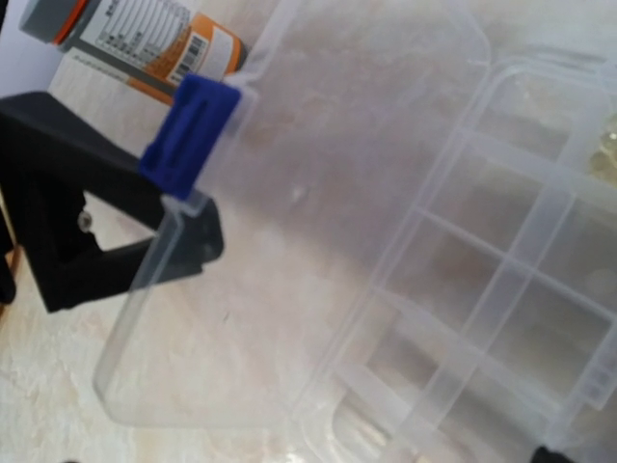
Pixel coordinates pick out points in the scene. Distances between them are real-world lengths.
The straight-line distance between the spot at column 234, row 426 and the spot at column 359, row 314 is 2.8 inches.
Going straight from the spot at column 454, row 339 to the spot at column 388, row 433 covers 1.3 inches.
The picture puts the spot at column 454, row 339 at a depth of 5.3 inches.
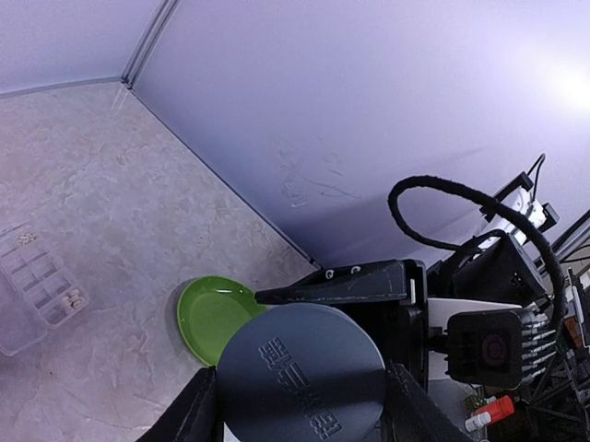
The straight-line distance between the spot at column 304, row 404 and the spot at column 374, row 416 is 0.8 inches.
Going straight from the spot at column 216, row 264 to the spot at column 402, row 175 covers 15.6 inches.
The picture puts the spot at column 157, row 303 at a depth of 15.2 inches.
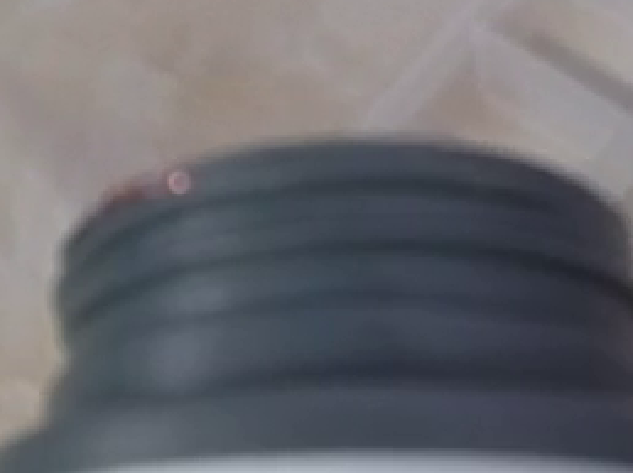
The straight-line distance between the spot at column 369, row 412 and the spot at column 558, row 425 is 0.4 inches.
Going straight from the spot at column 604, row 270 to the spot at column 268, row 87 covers 6.0 inches.
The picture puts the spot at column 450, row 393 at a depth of 2.4 inches.
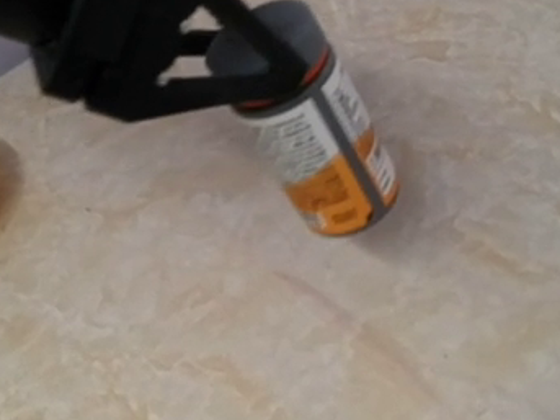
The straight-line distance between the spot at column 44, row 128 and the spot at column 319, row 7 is 9.6 inches.
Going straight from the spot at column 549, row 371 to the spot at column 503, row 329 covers 1.3 inches.
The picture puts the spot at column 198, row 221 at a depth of 20.0 inches.
